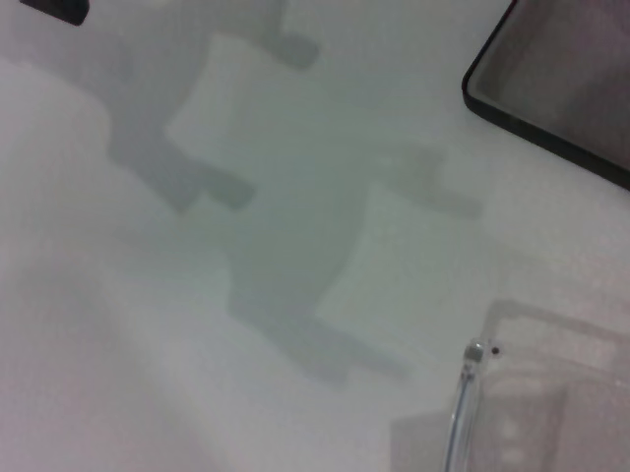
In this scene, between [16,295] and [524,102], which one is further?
[16,295]

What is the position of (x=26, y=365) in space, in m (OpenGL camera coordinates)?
(-0.138, -0.059, -0.281)

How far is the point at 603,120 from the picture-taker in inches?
8.94

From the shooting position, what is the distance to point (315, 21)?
0.275m

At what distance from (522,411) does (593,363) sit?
31mm

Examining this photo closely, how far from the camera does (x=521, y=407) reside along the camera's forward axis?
0.222 metres

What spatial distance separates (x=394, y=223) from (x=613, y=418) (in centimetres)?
10.7

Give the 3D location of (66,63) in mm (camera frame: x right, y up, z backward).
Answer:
(-130, 90, -308)

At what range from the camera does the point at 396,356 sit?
9.35 inches

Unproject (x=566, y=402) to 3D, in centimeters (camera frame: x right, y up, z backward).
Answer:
(8.9, -6.0, -21.9)

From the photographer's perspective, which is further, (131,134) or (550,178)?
(131,134)

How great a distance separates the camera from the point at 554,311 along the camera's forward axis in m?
0.226

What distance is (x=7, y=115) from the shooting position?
0.312 meters

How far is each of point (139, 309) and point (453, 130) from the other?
0.159 meters

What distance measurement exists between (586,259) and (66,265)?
0.229 meters

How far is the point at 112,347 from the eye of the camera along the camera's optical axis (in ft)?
0.889

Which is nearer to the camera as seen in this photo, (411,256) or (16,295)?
(411,256)

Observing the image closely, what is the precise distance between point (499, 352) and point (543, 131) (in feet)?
0.282

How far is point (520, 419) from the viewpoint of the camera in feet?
0.727

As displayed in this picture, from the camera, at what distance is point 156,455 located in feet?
0.838

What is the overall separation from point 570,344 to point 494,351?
2.7 centimetres
